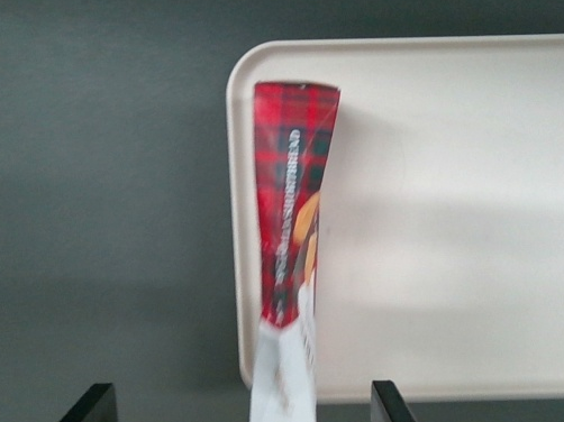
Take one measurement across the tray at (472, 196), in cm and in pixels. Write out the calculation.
Actual size ≈ 27.2 cm
Edge pixels: (427, 39), (436, 400)
Size in pixels = √((436 − 427)² + (400 − 39)²) = 361 px
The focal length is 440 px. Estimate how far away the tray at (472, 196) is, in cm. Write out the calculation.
Depth = focal length × actual size ÷ size in pixels = 440 × 27.2 ÷ 361 = 33.2 cm
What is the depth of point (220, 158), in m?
0.311
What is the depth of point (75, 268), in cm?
33.2
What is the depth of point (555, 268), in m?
0.327
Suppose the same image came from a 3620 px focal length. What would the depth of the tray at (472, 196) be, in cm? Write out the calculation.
Depth = focal length × actual size ÷ size in pixels = 3620 × 27.2 ÷ 361 = 272.8 cm
